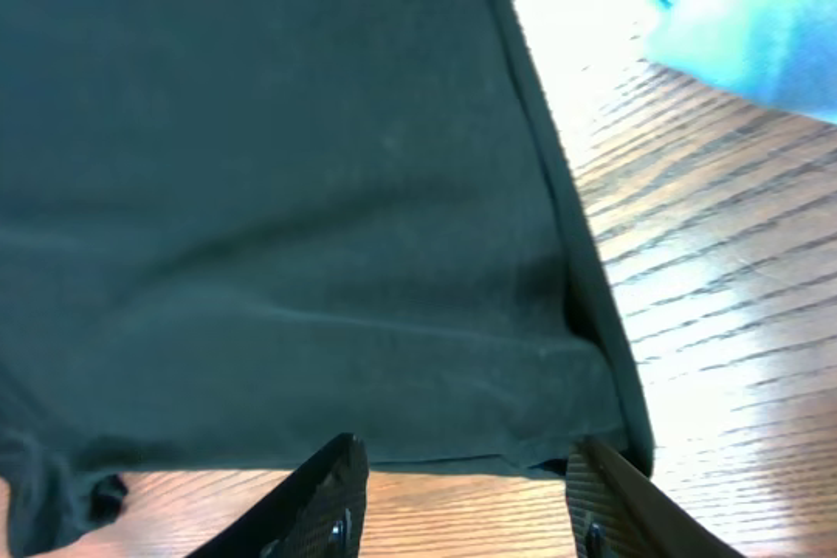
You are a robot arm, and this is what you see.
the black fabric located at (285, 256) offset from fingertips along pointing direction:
0.12 m
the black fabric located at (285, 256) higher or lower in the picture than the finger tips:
Higher
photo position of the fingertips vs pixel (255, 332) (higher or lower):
Lower
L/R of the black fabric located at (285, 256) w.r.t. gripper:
Left
